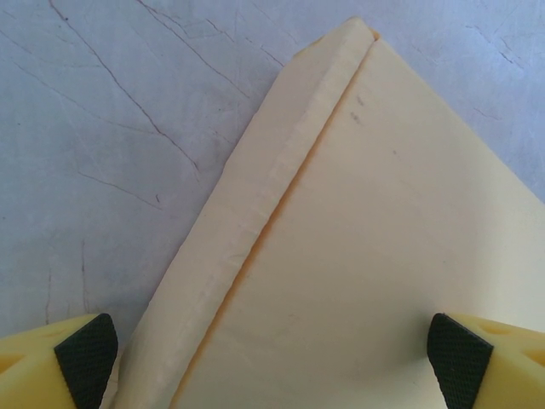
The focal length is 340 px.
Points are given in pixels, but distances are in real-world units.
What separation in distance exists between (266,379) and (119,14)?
3.94 inches

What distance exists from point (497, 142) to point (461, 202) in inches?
2.95

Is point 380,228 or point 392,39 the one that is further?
point 392,39

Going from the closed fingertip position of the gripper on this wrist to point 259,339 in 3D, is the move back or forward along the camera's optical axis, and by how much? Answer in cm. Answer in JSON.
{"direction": "back", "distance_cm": 1.7}

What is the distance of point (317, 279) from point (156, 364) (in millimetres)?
40

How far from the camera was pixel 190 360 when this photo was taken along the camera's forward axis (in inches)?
2.73

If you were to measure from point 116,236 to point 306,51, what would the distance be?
7.5 cm

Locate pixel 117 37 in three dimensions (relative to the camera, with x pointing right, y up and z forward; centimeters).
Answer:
(-4.0, 4.5, 8.9)

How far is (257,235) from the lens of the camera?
7.2cm

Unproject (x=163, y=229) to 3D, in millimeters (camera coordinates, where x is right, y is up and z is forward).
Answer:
(-31, -7, 99)

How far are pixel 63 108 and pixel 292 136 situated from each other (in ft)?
0.199

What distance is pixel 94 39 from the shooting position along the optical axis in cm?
8.7

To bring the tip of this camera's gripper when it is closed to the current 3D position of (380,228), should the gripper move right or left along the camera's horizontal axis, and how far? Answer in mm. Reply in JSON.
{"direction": "right", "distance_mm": 28}

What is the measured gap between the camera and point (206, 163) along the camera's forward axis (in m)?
0.102

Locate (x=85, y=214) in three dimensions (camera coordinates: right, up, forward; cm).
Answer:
(-5.0, -0.2, 9.1)

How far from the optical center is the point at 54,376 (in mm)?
69

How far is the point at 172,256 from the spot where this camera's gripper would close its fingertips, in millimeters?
37

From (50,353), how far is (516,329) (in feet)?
0.338

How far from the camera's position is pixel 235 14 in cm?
9.9

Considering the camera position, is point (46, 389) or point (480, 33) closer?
point (46, 389)

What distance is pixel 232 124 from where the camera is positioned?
10.3 centimetres

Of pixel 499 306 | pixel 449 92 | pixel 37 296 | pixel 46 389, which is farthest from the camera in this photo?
pixel 449 92

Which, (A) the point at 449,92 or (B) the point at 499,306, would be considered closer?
(B) the point at 499,306

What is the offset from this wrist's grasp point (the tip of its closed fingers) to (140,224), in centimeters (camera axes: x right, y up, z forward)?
(-3.8, 3.0, 0.4)

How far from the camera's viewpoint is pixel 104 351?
8.8cm

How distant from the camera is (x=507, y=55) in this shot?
14.4 cm

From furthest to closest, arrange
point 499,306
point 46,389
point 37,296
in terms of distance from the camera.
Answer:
point 499,306 > point 37,296 > point 46,389
